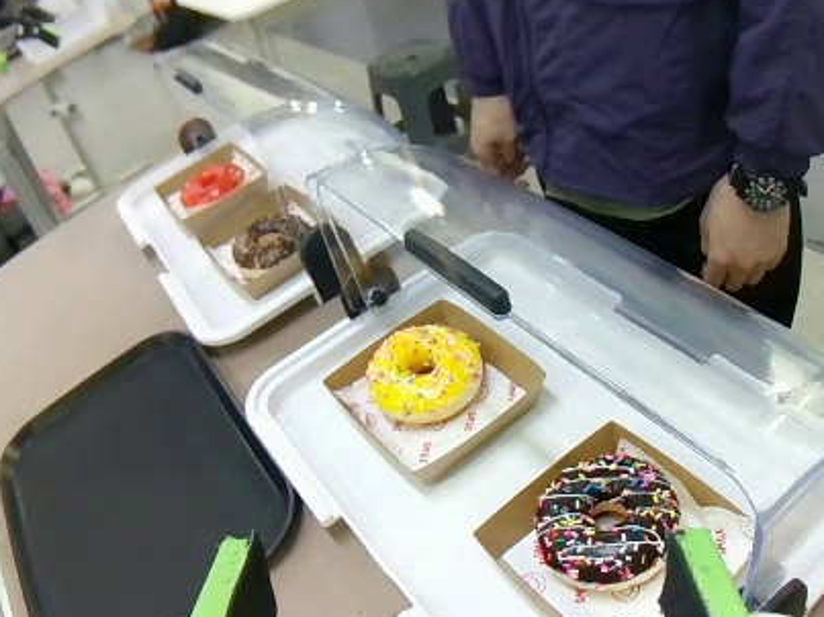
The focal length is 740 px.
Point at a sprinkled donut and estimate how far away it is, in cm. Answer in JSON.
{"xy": [602, 556], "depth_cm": 44.1}
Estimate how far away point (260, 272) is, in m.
0.759
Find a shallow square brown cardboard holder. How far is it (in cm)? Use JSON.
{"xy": [497, 350], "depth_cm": 60.9}
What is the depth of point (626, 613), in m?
0.439
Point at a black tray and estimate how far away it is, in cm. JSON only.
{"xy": [129, 479], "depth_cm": 60.6}
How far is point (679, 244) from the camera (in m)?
0.802
